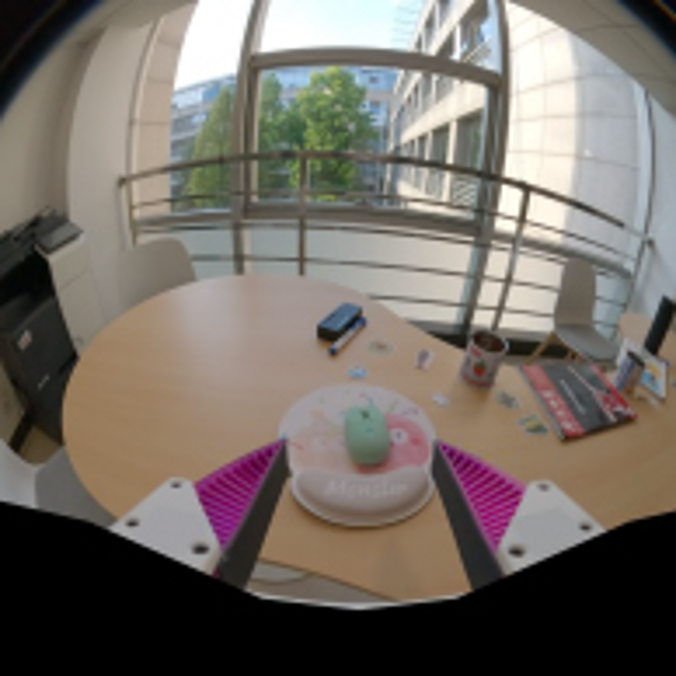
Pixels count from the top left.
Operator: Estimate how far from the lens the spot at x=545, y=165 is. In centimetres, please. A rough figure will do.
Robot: 135cm.
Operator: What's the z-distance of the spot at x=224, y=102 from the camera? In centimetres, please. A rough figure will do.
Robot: 133cm.
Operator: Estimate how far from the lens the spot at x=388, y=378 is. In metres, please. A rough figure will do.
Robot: 0.54m.
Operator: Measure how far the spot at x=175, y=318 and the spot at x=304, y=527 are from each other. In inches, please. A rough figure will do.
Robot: 23in.
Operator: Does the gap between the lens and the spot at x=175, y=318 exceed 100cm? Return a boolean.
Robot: False
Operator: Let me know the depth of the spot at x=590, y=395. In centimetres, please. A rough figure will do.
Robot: 47cm.
